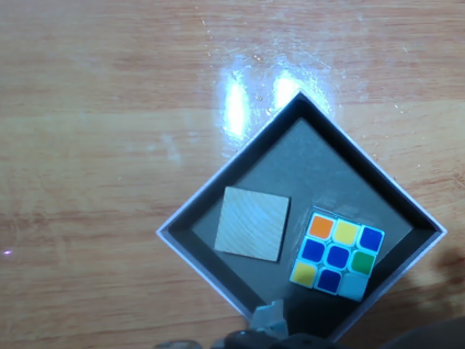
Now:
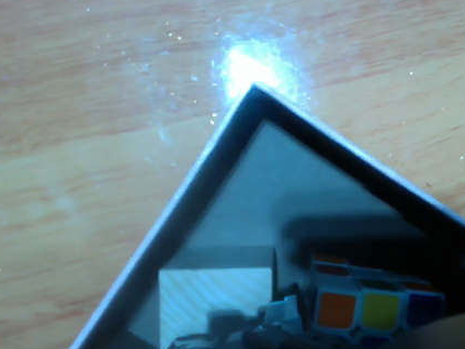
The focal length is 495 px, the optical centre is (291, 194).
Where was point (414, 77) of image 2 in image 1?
[398, 109]
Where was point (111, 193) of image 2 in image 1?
[198, 144]
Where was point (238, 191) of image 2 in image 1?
[275, 158]
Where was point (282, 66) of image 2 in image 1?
[318, 87]
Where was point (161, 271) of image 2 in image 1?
[227, 187]
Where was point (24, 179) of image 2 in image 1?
[148, 125]
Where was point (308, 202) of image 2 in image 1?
[317, 173]
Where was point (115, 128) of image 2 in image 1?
[209, 106]
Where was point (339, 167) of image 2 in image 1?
[341, 155]
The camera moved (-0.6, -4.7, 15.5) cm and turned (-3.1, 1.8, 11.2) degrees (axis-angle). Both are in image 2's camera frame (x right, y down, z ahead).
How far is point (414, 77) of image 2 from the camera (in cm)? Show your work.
Same point in image 1: (398, 109)
Lens distortion: small
With the camera's turn undone = (398, 109) rotated by (3.1, -1.8, -11.2) degrees = (362, 64)
Parallax in x = 362 - 414 = -52 px
Pixels from centre = 362 - 291 = 71 px
Depth = (focal length × move right - pixels from centre × move ahead) / parallax = (495 × (-0.6) - 71 × 15.5) / (-52) = (-297 - 1100.5) / (-52) = -1397.5 / (-52) = 26.9 cm
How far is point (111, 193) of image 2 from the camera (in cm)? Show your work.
Same point in image 1: (198, 144)
Lens distortion: small
With the camera's turn undone = (198, 144) rotated by (3.1, -1.8, -11.2) degrees = (171, 137)
Parallax in x = 171 - 111 = 60 px
Pixels from centre = 171 - 291 = -120 px
Depth = (focal length × move right - pixels from centre × move ahead) / parallax = (495 × (-0.6) - (-120) × 15.5) / 60 = (-297 - (-1860)) / 60 = 1563 / 60 = 26.1 cm
